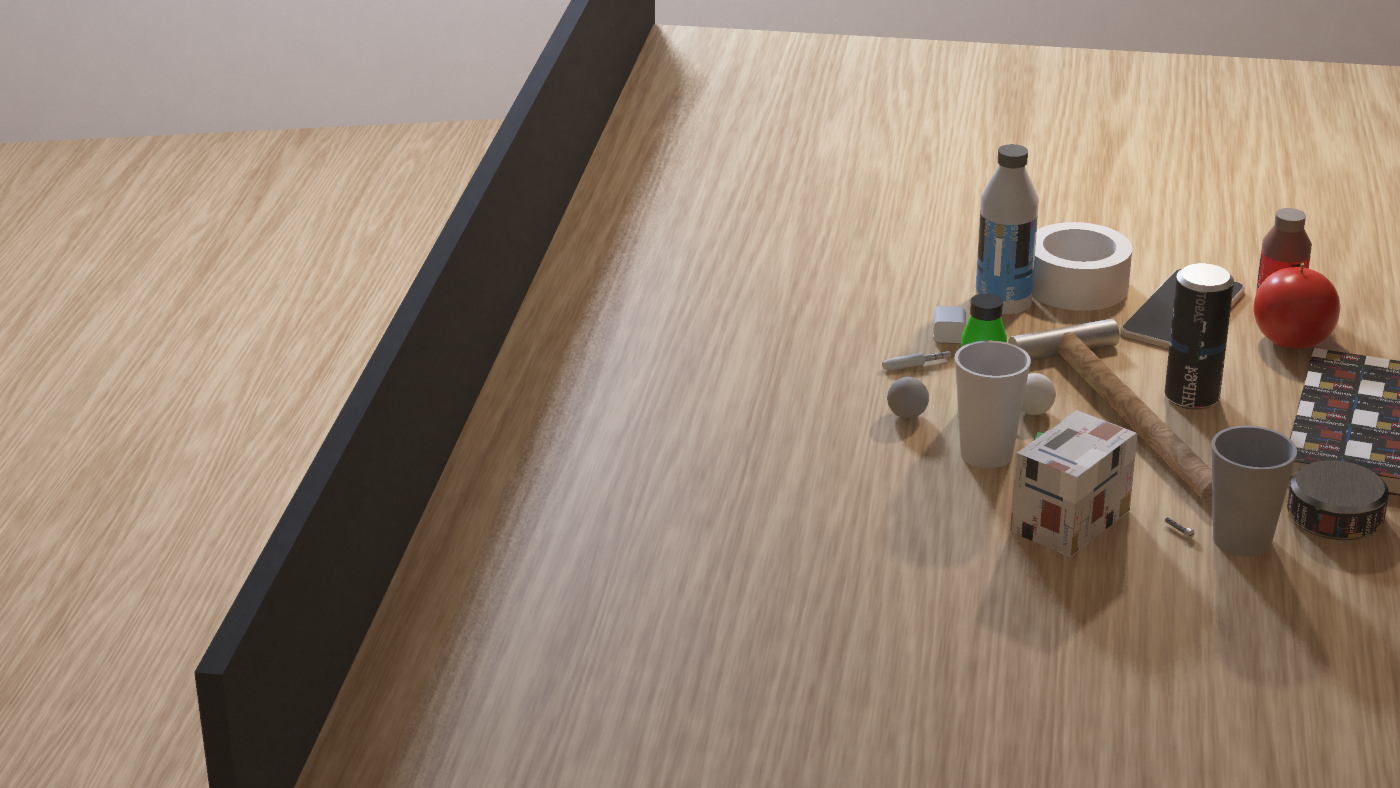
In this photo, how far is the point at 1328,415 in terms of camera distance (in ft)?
7.64

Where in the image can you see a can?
[1198, 336]

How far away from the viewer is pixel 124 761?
338.5cm

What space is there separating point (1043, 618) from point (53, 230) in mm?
3176

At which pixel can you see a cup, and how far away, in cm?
[1249, 487], 211.1 cm

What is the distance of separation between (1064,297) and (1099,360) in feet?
0.50

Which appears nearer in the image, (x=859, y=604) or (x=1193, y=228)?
(x=859, y=604)

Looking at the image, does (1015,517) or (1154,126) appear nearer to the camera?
(1015,517)

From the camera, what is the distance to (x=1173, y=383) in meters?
2.37

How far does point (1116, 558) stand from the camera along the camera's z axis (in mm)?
2153

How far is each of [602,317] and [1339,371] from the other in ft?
2.41

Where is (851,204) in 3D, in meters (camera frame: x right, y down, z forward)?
(0.169, -0.212, 2.768)

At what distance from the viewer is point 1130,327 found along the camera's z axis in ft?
8.20

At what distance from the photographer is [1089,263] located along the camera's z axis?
2535 millimetres

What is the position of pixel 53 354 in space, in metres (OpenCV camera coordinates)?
(-1.142, -0.070, 4.377)

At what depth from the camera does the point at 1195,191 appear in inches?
110.04

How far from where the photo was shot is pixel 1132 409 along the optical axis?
7.643 feet

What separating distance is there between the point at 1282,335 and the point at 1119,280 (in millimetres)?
186

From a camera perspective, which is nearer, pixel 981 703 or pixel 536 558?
pixel 981 703
